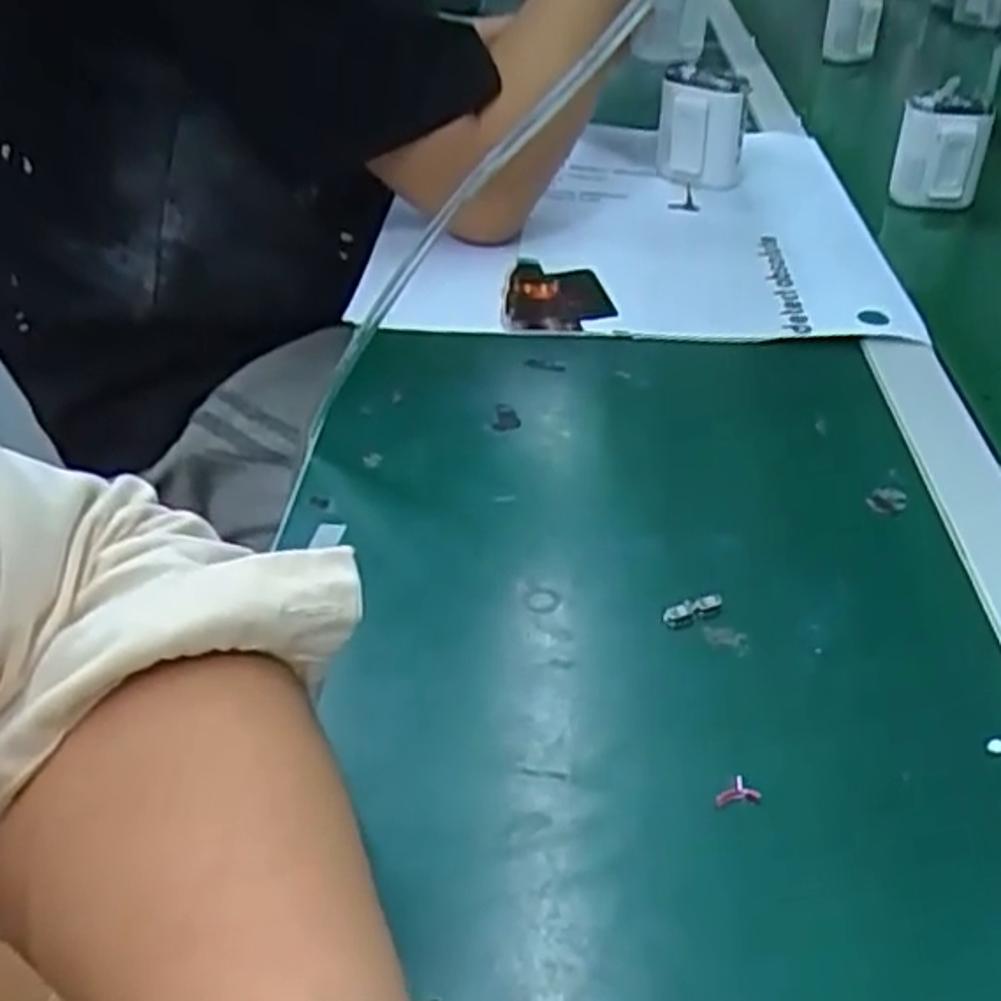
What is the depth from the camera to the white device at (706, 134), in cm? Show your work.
Opposite edges: (694, 64), (694, 188)
True span across the line of sight ≈ 9.5 cm
Apparent span = 188 - 64 = 124 px
Focal length ≈ 1020 px
Distance = focal length * true span / apparent span = 1020 * 9.5 / 124 = 78.1 cm
